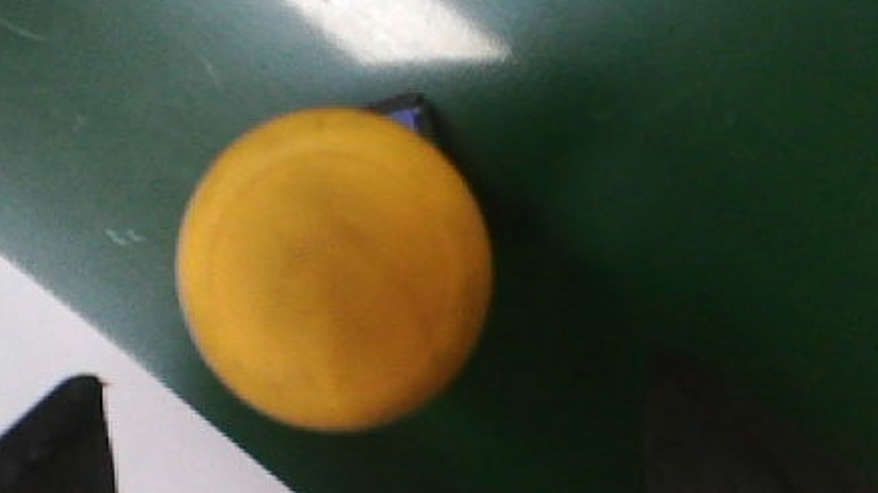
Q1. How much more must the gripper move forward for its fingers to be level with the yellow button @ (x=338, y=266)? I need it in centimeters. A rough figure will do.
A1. Roughly 1 cm ahead of the tips.

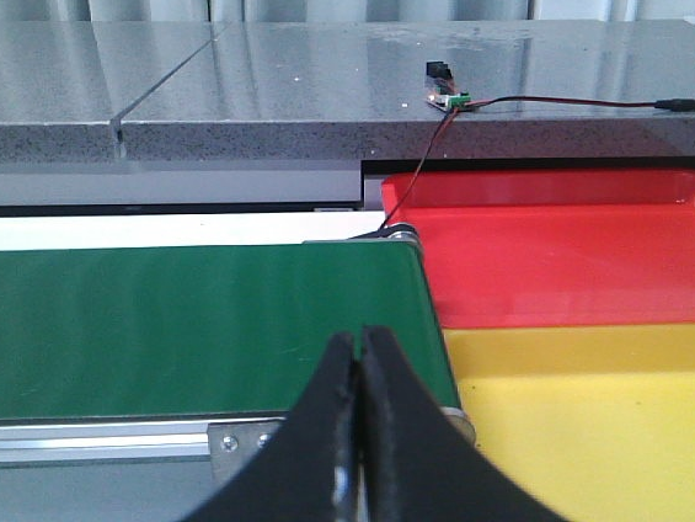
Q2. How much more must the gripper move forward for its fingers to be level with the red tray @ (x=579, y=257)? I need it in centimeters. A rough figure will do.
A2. Roughly 36 cm ahead of the tips.

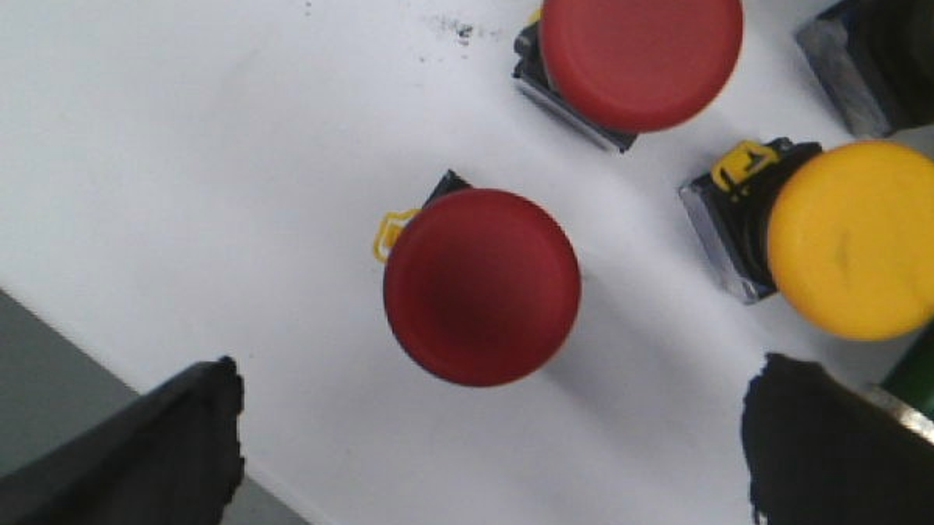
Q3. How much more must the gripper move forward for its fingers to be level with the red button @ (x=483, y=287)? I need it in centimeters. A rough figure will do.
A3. Roughly 4 cm ahead of the tips.

